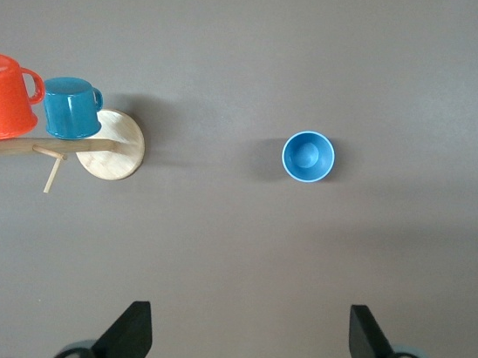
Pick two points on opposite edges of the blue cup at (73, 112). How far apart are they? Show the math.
Actual size ≈ 8.8 cm
Opposite edges: (73, 77), (73, 138)
Apparent size = 138 - 77 = 61 px
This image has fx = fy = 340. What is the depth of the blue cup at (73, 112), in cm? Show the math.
Distance = focal length × actual size / apparent size = 340 × 8.8 / 61 = 49.0 cm
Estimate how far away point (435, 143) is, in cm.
60.5
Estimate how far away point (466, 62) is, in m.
0.580
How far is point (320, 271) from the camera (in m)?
0.655
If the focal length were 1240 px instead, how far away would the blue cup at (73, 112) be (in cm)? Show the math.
Distance = focal length × actual size / apparent size = 1240 × 8.8 / 61 = 178.9 cm
